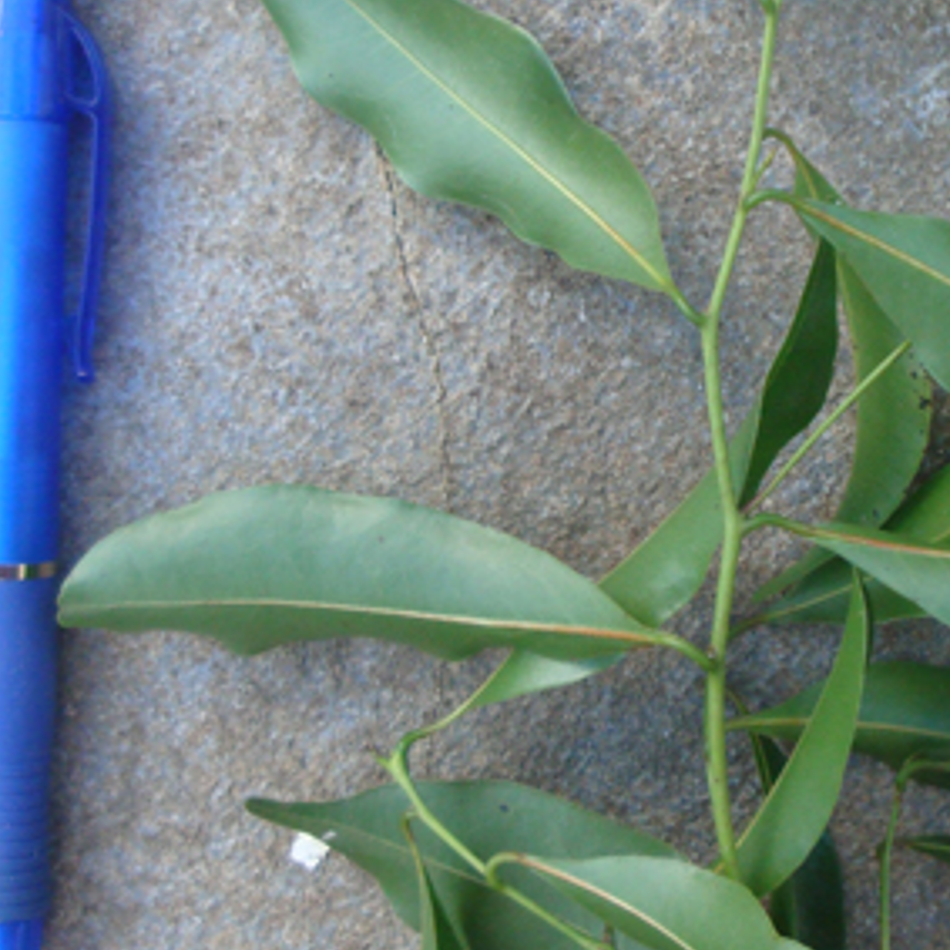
How far is the pen clip located at 99,189 from me, looking through this camera? I need it in inches.

Around 9.8 in

Actual length of the pen clip located at 99,189, please. I need it in inches.

Around 1.8 in

How far into the scene is the pen rubber grip located at 5,743, counting from the camera? I need it in inches.

Around 9.7 in

